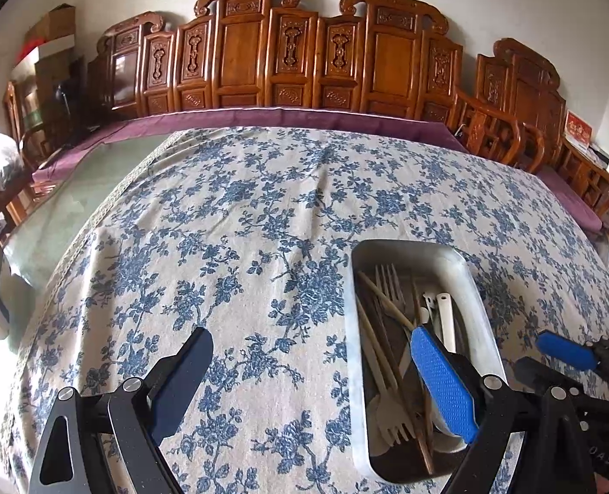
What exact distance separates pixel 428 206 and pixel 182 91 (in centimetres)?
129.4

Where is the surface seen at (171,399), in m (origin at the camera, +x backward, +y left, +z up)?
(-0.070, 0.045, -0.050)

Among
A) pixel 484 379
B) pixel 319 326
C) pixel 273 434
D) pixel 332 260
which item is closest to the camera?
pixel 484 379

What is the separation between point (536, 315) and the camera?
0.24m

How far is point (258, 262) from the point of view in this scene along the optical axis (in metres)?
0.29

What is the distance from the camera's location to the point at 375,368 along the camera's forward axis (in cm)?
20.0

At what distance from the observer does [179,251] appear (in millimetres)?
301

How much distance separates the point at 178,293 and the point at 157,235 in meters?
0.11

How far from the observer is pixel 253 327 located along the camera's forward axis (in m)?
0.24

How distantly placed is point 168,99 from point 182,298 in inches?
51.71

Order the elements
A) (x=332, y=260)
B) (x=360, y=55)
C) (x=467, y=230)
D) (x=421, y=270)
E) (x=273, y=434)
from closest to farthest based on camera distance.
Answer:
(x=273, y=434), (x=421, y=270), (x=332, y=260), (x=467, y=230), (x=360, y=55)

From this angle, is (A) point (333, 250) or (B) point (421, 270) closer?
(B) point (421, 270)

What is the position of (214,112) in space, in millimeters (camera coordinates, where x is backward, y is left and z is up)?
(-1050, 411, 611)

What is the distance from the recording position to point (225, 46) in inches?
37.89

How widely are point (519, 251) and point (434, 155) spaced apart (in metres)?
0.31

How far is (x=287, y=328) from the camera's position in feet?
0.78

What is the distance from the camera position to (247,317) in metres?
0.24

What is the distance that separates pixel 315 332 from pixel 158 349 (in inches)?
5.98

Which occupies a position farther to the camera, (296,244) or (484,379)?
(296,244)

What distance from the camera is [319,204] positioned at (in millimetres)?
373

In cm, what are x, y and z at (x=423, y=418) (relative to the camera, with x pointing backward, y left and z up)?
(-16.1, -9.3, -13.4)

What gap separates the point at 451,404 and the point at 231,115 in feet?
3.86

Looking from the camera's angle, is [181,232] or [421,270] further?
[181,232]
